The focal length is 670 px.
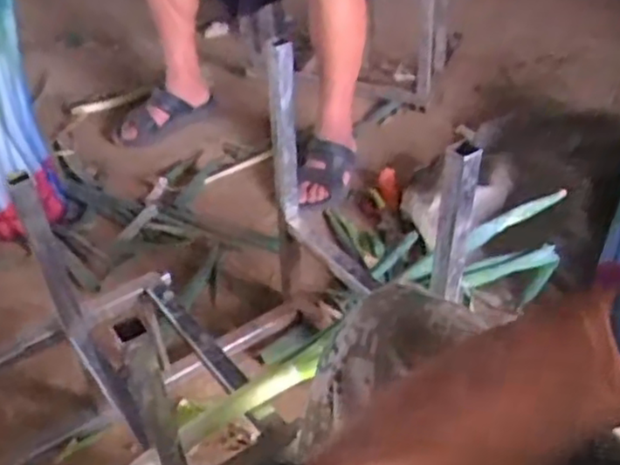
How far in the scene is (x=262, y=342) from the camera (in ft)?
3.65

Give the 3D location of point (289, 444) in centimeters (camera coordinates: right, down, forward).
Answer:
(-2.3, 23.7, 74.3)

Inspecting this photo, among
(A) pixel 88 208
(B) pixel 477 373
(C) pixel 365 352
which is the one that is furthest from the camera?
(A) pixel 88 208

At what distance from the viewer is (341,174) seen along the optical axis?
4.851 feet

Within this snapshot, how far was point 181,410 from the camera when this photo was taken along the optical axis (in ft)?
3.35

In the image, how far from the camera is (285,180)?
1028mm

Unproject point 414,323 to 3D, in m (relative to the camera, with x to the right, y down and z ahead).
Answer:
(0.073, 0.064, 0.473)

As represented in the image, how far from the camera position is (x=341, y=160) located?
148.4cm

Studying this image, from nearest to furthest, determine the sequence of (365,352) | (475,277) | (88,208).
(365,352) → (475,277) → (88,208)

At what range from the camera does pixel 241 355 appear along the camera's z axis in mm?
1095

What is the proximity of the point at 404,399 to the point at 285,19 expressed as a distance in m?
1.98

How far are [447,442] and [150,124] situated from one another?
4.899 ft

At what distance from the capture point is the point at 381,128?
5.672ft

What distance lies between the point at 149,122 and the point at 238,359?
824 millimetres

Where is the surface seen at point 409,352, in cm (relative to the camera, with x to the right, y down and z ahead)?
(6.8, 8.3, 46.1)

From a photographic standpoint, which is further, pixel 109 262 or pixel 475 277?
pixel 109 262

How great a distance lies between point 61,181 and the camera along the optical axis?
4.808 ft

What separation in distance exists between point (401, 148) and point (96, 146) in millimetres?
751

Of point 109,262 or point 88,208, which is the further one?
point 88,208

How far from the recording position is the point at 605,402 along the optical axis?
0.34 metres

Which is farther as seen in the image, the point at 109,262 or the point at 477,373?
the point at 109,262

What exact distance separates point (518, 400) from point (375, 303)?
0.525 feet

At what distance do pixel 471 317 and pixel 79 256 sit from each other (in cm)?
96.7
